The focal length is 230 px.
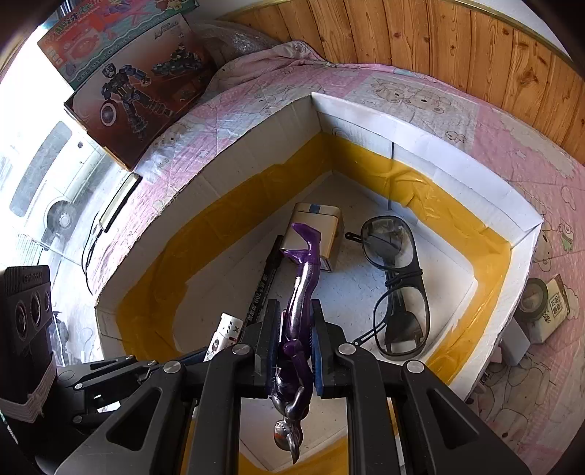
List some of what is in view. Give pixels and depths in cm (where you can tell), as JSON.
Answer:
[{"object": "shallow cardboard box", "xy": [457, 161], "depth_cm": 11.1}, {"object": "tape roll", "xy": [534, 300]}, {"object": "white block", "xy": [514, 345]}, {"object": "small labelled box", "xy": [558, 296]}]

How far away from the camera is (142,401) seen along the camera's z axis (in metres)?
0.046

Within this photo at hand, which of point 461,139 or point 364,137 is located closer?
point 364,137

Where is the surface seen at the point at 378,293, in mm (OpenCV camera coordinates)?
(83, 44, 203)

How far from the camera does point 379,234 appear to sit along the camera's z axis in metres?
0.220

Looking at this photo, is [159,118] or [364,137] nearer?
[364,137]

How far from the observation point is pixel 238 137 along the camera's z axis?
16.7 cm

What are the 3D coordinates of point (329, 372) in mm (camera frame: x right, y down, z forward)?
(13, 44, 71)

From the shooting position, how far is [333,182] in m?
0.262

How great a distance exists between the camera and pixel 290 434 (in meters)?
0.083

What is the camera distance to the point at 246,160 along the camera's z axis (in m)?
0.188

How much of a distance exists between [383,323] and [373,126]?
0.563ft

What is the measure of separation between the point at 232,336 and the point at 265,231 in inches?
5.92

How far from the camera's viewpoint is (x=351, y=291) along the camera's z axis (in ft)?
0.697

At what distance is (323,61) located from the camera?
44.1 centimetres

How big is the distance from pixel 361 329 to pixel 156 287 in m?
0.209

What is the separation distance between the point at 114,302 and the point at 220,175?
167mm

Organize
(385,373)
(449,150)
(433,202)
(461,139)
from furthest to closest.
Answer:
1. (461,139)
2. (433,202)
3. (449,150)
4. (385,373)
